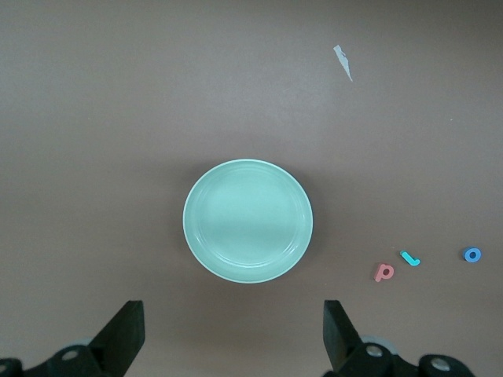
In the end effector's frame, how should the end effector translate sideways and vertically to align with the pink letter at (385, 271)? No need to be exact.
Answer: right: 0.23 meters; down: 0.10 meters
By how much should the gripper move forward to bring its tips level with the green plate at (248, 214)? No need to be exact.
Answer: 0.32 meters
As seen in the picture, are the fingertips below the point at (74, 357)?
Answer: no
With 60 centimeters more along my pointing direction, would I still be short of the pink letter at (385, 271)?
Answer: no
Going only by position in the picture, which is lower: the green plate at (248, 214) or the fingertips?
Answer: the fingertips
